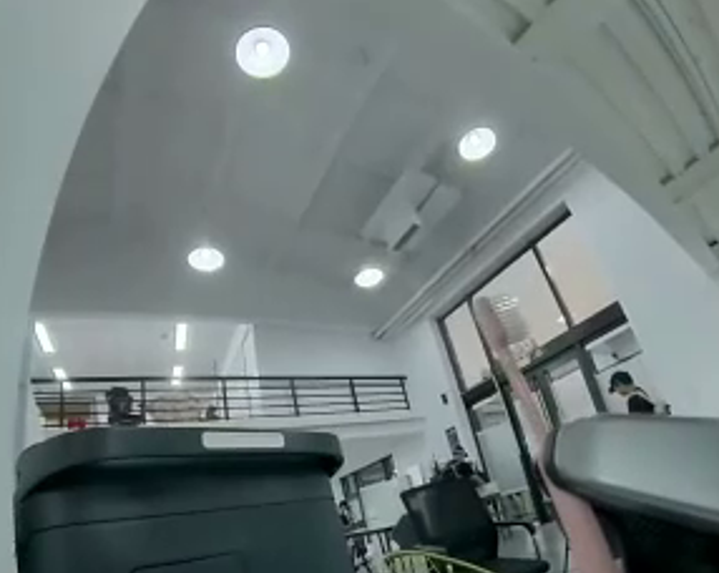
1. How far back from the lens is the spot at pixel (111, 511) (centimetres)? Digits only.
35.3
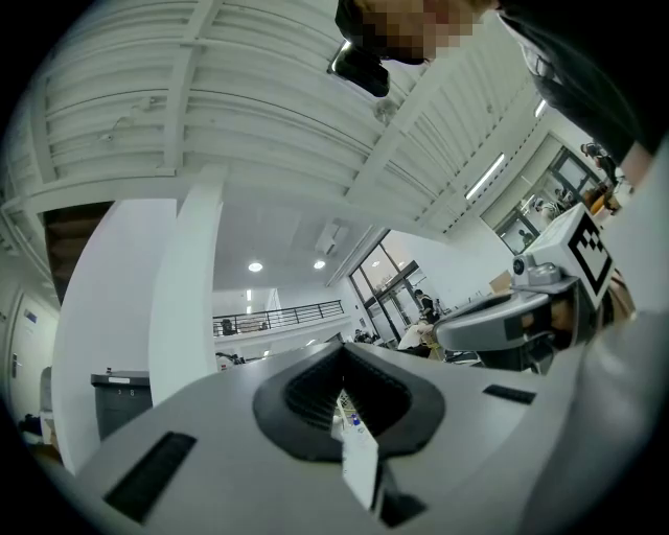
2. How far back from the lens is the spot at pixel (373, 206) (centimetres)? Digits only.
194.6
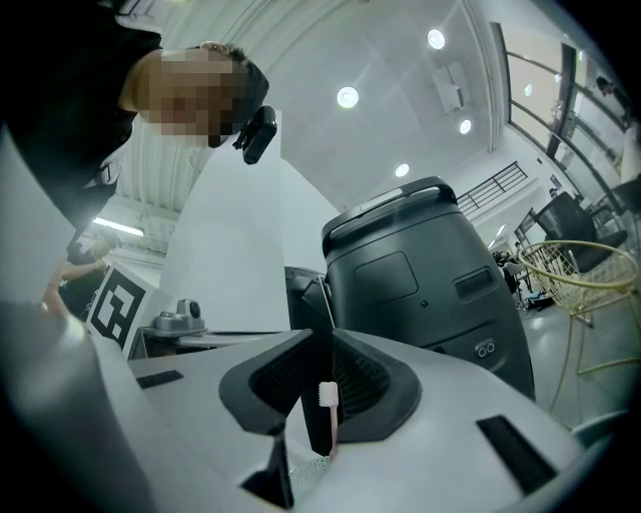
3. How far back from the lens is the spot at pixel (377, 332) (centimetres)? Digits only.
35.5
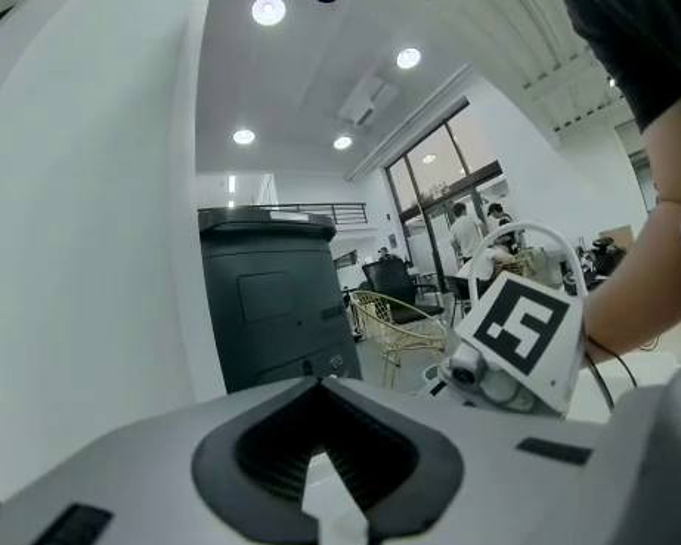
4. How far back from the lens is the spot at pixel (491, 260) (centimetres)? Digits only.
233.0
